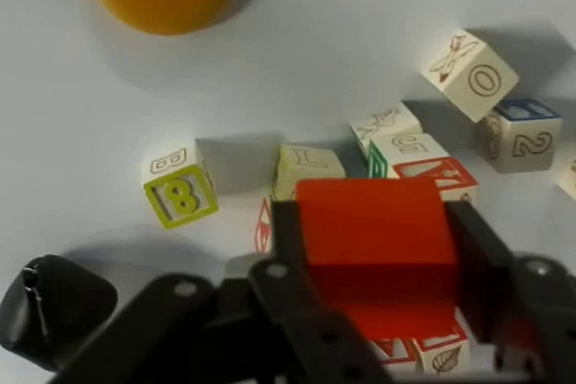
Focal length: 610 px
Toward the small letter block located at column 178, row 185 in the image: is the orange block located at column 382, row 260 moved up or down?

Up.

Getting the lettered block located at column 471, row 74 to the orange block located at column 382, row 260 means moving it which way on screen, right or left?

Left.

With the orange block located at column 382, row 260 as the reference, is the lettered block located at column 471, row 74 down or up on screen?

Up.

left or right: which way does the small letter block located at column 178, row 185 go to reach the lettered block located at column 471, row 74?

Right.

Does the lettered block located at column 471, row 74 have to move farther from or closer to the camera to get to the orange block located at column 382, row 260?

Closer.

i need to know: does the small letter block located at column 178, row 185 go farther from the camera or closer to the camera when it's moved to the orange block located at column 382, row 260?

Closer.

